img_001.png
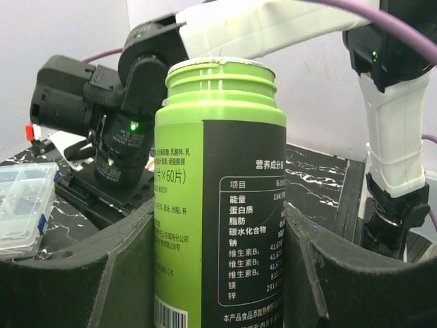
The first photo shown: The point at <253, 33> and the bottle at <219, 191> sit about 0.22 metres from each other.
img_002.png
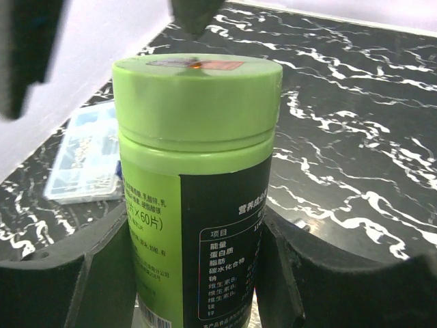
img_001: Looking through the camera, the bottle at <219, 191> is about 0.09 metres away.
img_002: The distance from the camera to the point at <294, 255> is 0.08 metres.
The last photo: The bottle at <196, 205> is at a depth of 0.08 metres.
